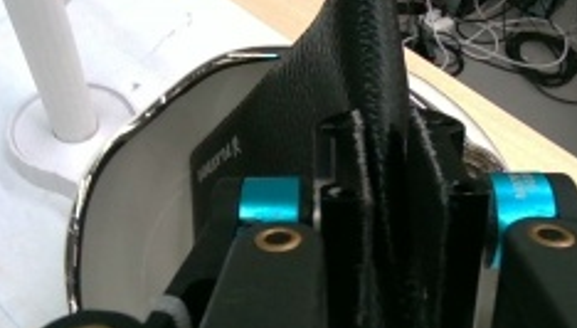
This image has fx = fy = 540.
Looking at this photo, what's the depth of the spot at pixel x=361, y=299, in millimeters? Roughly 92 millimeters.
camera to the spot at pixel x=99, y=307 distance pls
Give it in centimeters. Roughly 15.6 centimeters.
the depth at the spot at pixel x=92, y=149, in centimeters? Roughly 25.4 centimeters.
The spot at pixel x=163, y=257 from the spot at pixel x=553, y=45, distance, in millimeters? Roughly 1494 millimeters.
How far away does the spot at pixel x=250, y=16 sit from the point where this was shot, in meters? Roughly 0.344 meters.
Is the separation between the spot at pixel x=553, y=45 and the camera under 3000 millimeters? Yes.
